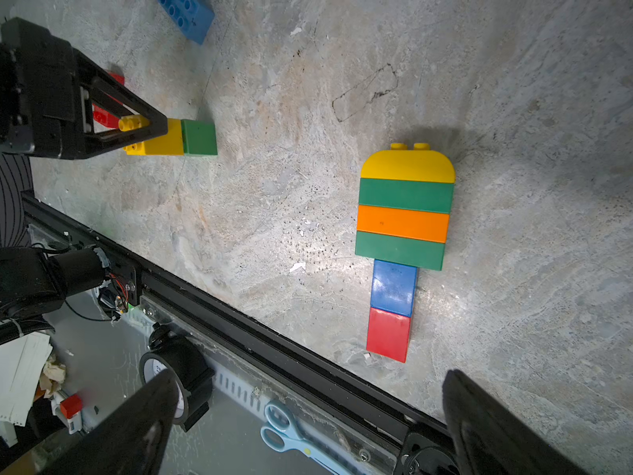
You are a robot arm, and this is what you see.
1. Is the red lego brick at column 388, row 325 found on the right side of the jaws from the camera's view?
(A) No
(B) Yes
B
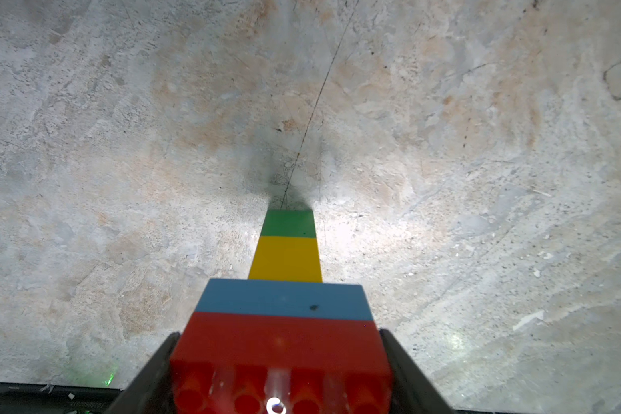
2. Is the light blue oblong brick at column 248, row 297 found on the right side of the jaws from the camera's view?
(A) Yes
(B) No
B
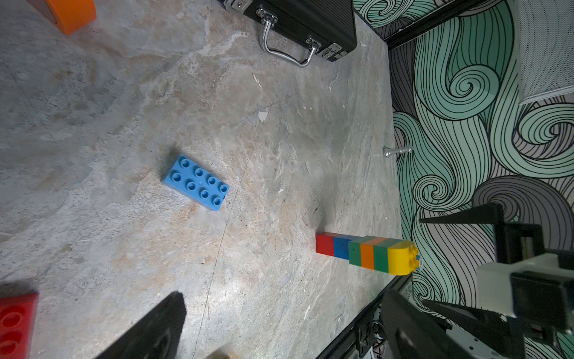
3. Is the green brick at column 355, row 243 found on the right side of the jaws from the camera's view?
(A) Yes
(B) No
A
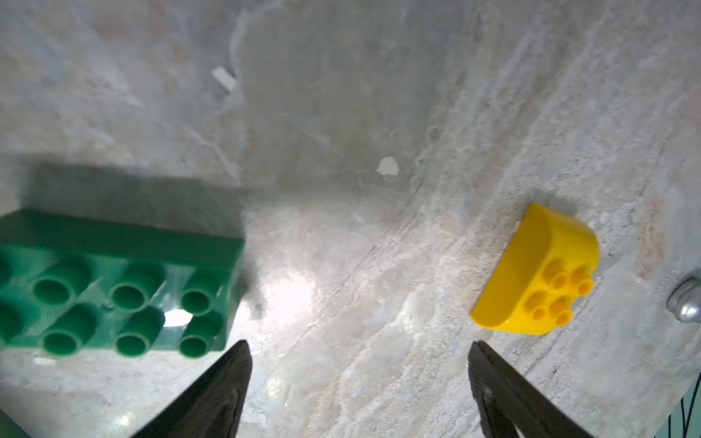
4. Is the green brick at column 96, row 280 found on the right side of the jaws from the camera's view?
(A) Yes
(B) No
B
